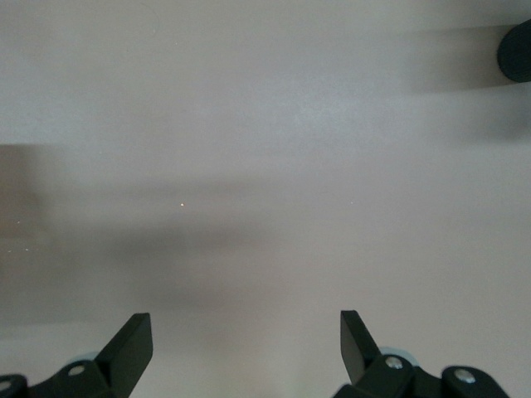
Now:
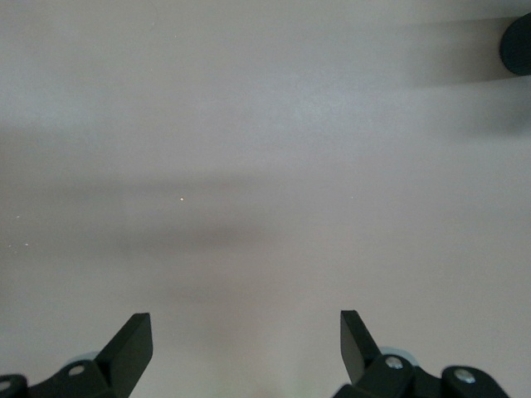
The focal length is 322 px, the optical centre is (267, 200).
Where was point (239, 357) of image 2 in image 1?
[239, 363]
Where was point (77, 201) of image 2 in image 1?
[78, 206]
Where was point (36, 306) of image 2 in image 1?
[35, 311]
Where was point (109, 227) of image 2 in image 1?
[109, 232]
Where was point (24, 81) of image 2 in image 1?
[26, 87]
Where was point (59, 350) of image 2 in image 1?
[58, 355]
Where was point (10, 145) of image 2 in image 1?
[11, 150]
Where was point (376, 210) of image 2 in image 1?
[375, 215]
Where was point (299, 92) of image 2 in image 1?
[299, 98]
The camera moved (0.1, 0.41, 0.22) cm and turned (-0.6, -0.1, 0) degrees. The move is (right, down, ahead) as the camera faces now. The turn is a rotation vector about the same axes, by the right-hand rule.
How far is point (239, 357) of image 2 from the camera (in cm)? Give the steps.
In image 1: (239, 363)
Lens distortion: small
With the camera's turn undone = (239, 363) rotated by (0.6, 0.1, 0) degrees = (240, 359)
Disparity in y = 359 - 357 = 2 px, too small to triangulate
Depth ~ 65.8 cm
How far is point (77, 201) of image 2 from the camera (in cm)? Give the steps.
In image 1: (78, 206)
Lens distortion: small
With the camera's turn undone = (78, 206) rotated by (0.6, 0.1, 0) degrees = (79, 203)
Disparity in x = 79 - 77 = 2 px, too small to triangulate
Depth ~ 60.0 cm
